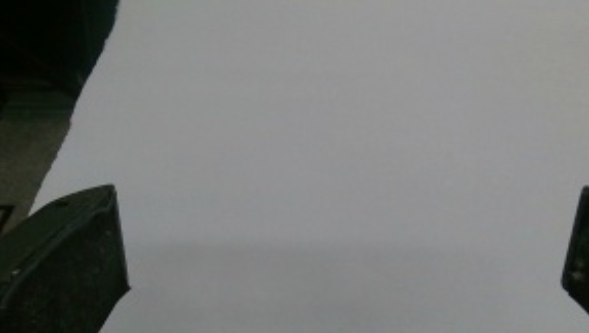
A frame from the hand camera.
> the camera and the spot at pixel 241,70 less than 15 cm apart? (yes/no)
no
> Range to the spot at pixel 56,33? No need to be exact.
about 152 cm
> Which of the spot at pixel 530,169 and the spot at pixel 241,317 is at the front, depth-wise?
the spot at pixel 241,317
